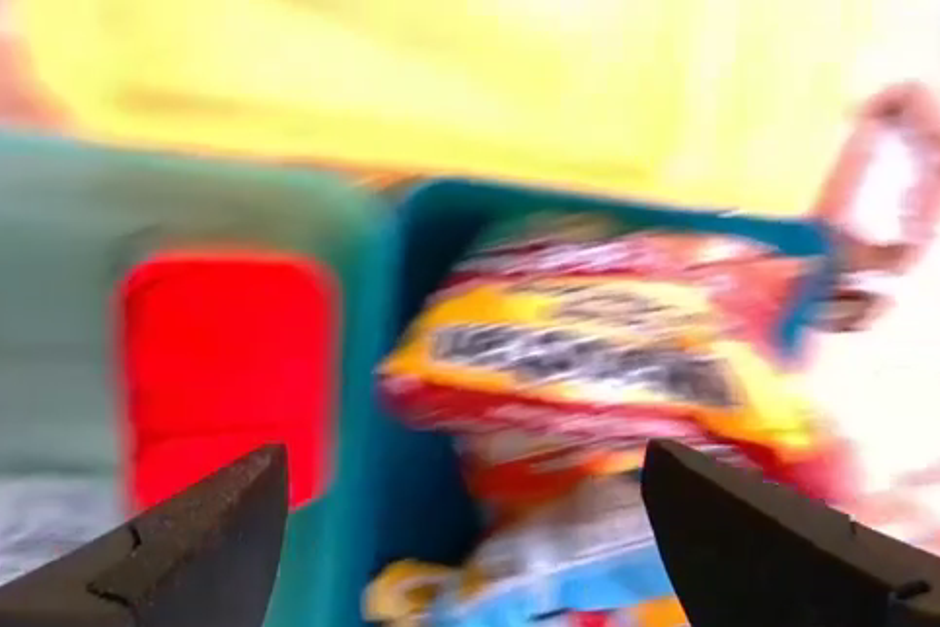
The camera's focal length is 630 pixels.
<question>Find the left/right offset of the snack bag at (610, 380) relative to the tips of the gripper. Report lengths in centimetres. Just the number. Count left as positive.</question>
<answer>-4.5</answer>
<question>does the gripper's pointing line pass within 3 centimeters of the red packet at (228, 370)
Reply YES or NO.</question>
<answer>NO.</answer>
<question>how far forward along the tool axis is the red packet at (228, 370) relative to the finger tips
Report lengths in centimetres. Just the number.</question>
<answer>3.7</answer>
<question>How far forward is the snack bag at (610, 380), measured from the fingertips along where the gripper points, in centimetres? Just the number.</question>
<answer>6.6</answer>
